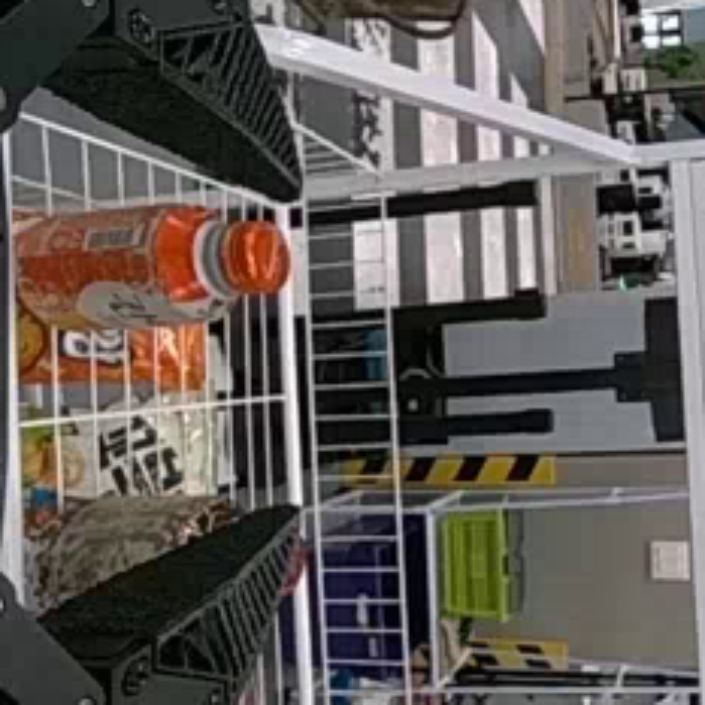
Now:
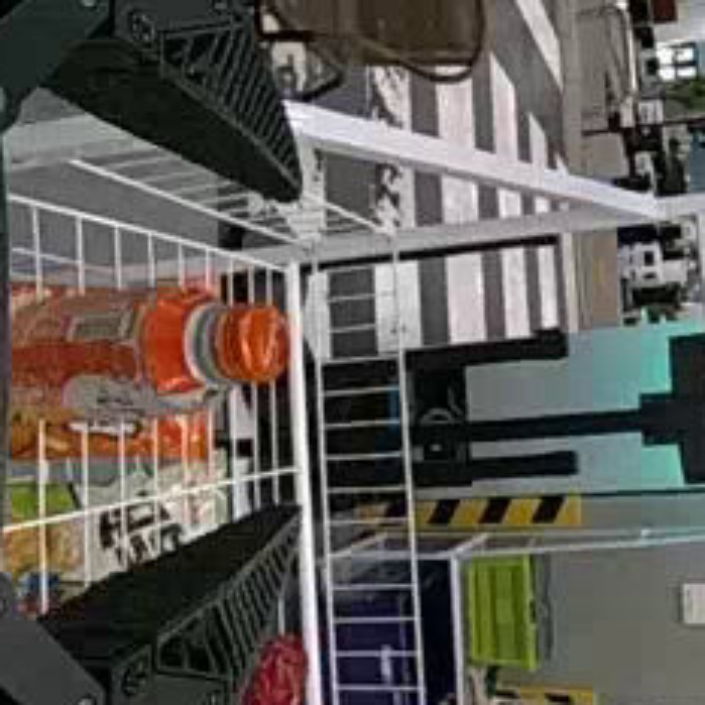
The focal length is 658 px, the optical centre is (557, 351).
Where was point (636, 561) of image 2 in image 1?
[609, 514]
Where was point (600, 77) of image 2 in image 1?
[584, 42]
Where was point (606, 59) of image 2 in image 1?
[590, 23]
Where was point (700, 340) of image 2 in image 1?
[673, 300]
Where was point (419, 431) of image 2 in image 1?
[398, 385]
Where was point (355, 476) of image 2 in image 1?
[335, 434]
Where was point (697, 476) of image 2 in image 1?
[666, 434]
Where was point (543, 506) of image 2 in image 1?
[517, 465]
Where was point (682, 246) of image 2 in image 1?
[661, 217]
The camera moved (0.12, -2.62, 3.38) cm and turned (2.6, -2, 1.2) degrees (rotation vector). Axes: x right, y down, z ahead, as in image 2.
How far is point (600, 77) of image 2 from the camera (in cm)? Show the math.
Match in image 1: (584, 42)
Lens distortion: small
Without the rotation = (584, 42) rotated by (-2.6, 2, -1.2) degrees = (600, 76)
Disparity in y = 76 - 77 = -1 px, too small to triangulate
Depth: about 749.4 cm
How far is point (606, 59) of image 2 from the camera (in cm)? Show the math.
Match in image 1: (590, 23)
Lens distortion: small
Without the rotation = (590, 23) rotated by (-2.6, 2, -1.2) degrees = (606, 58)
Disparity in y = 58 - 59 = -1 px, too small to triangulate
Depth: about 773.8 cm
